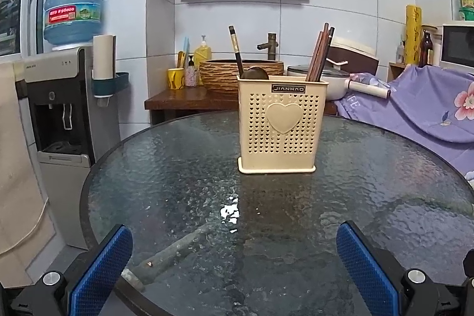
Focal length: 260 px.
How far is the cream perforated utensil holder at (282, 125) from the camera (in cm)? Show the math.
Real size ≈ 13.1 cm
Edge pixels: (239, 124), (321, 124)
Apparent size = 321 - 239 = 82 px
Distance = focal length * real size / apparent size = 260 * 13.1 / 82 = 41.5 cm
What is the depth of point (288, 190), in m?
0.383
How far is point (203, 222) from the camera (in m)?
0.312
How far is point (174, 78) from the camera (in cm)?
123.1
